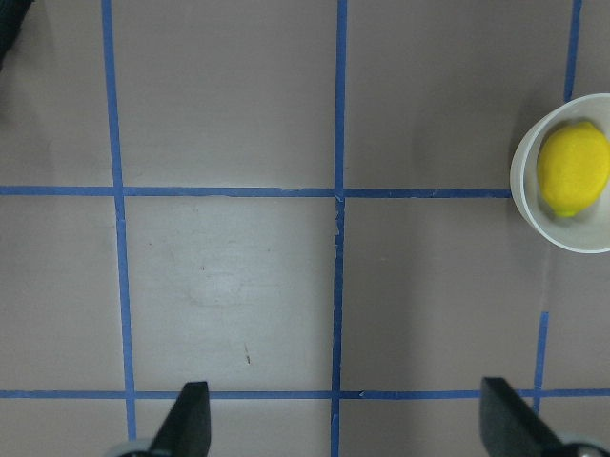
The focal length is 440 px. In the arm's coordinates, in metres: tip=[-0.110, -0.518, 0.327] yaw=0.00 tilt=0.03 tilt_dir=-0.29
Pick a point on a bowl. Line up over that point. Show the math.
Bowl: at (583, 233)
Going straight down, the gripper lands at: (312, 245)
Gap right in the picture: about 0.283 m
Gap up in the picture: about 0.011 m
Picture right, in the arm's axes = (cos(yaw), sin(yaw)) = (cos(0.00), sin(0.00)) = (1.000, 0.000)
Picture up, in the arm's axes = (-sin(yaw), cos(yaw)) = (0.000, 1.000)
Move = gap right * picture right + gap up * picture up = 0.283 * (1.000, 0.000) + 0.011 * (0.000, 1.000) = (0.283, 0.011) m
New position = tip + move = (-0.110, -0.518) + (0.283, 0.011) = (0.173, -0.507) m
Distance to move = sqrt(0.283^2 + 0.011^2) = 0.283 m
Lined up before moving (within 0.02 m)? 0.283 >= 0.02, so no
